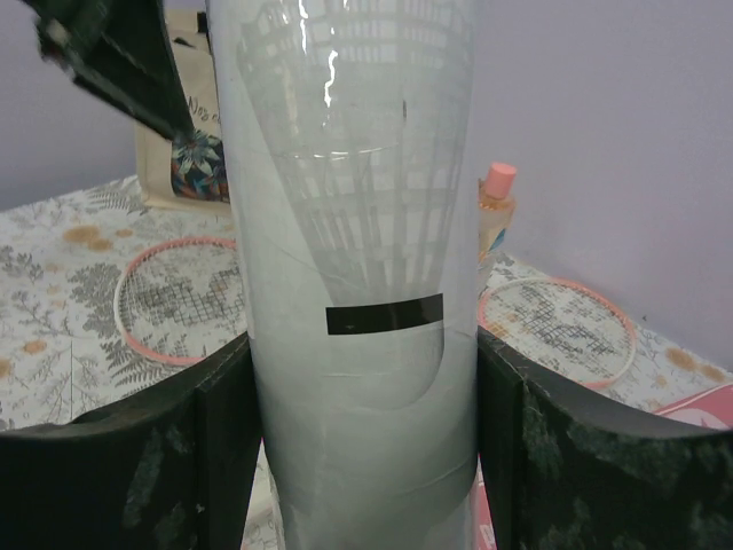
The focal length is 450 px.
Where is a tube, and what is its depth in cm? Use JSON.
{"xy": [354, 275], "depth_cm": 9.0}
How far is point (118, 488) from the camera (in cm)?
6.0
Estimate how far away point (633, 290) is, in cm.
65.6
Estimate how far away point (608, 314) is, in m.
0.661
